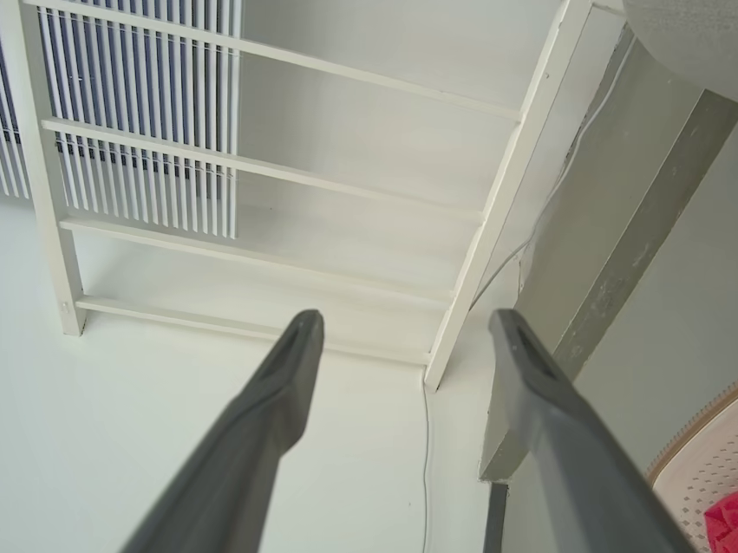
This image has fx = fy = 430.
[request] I'd like the distance from the camera to the spot at (722, 117). Measure in cm. Just the number.
[reply] 55.4
[request] Which is the far one, the spot at (104, 115) or the spot at (408, 446)?
[reply] spot at (408, 446)
[request] what depth is the spot at (558, 122) at
Measure in cm. Just the number.
[reply] 89.5
[request] In this image, is the spot at (313, 126) over 200 cm away from the camera? Answer yes or no.
[reply] no
[request] How far is the spot at (408, 446) away from the spot at (396, 315) in cm? Just the number.
[reply] 32.2
[request] In this picture, how far from the camera is the spot at (552, 143) in cm? Just the number.
[reply] 92.0
[request] How far from the camera would you say the spot at (396, 315) is in cm? Just the number.
[reply] 107.4
